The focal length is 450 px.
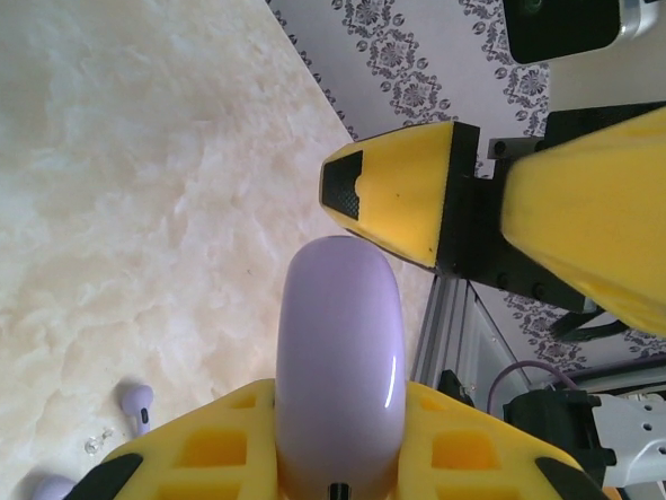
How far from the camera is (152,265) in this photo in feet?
0.883

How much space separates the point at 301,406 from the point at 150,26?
0.363 metres

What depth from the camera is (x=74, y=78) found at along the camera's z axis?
0.270 m

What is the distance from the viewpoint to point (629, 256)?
0.256 feet

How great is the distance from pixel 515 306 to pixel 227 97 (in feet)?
1.808

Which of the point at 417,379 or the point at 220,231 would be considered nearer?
the point at 220,231

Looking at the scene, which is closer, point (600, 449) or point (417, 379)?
point (600, 449)

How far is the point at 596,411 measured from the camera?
0.376 metres

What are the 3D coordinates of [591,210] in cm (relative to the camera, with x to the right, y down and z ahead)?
(4.8, -0.7, 8.1)

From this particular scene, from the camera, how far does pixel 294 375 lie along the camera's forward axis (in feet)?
0.214

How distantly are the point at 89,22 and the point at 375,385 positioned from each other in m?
0.334

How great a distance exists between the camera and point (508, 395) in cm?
68.4

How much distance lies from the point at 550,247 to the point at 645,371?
735mm

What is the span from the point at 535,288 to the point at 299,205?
27.7cm

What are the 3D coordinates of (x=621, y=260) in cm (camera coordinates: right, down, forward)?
(5.2, 0.2, 7.9)

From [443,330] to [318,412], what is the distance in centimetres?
53.6

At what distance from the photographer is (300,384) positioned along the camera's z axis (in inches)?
2.53

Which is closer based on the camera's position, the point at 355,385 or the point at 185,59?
the point at 355,385

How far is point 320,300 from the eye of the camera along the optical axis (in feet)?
0.219

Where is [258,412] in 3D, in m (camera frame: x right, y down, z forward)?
(-0.013, 0.027, 0.075)

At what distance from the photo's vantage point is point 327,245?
0.243ft

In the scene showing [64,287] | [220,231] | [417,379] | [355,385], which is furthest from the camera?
[417,379]

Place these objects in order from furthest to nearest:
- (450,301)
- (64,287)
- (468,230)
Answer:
(450,301)
(64,287)
(468,230)
